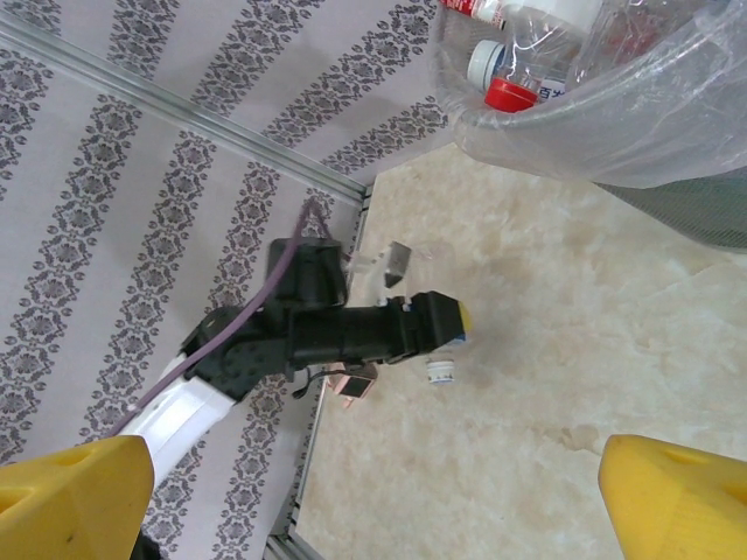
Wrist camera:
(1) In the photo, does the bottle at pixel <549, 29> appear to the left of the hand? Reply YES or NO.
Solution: NO
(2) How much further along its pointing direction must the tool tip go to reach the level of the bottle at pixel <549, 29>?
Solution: roughly 8.5 inches
